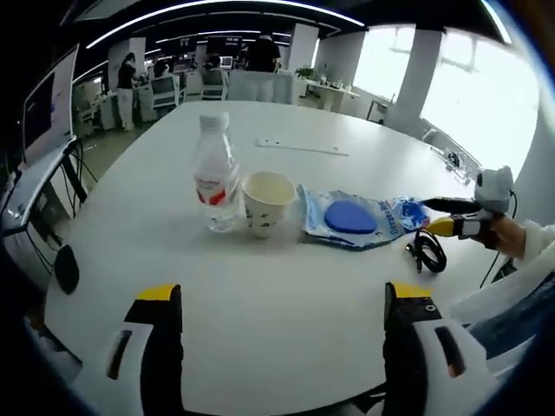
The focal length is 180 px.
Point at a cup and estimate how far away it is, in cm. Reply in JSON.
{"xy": [269, 191], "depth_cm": 26.1}
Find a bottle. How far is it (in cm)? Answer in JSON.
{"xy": [217, 166], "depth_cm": 19.3}
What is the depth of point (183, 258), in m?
0.229
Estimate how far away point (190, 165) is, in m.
0.393
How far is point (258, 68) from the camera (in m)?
2.057
